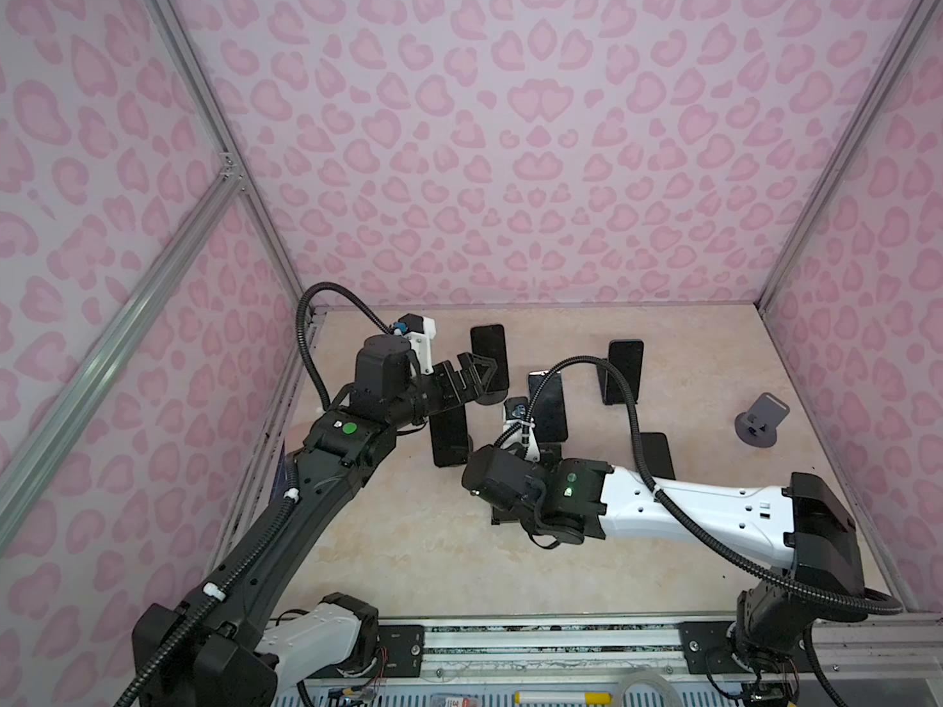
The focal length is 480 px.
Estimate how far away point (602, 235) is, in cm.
111.2
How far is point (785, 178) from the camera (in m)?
1.008
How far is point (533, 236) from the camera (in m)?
1.108
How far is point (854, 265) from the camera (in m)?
0.969
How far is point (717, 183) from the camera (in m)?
1.016
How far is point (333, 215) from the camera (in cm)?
105.0
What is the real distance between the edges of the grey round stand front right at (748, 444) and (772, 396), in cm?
10.8
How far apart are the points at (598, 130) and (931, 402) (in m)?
0.751
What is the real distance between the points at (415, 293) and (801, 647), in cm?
104.8
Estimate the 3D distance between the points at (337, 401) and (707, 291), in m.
1.003
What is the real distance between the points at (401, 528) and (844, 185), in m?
1.103
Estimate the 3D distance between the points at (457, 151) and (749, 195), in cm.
63.1
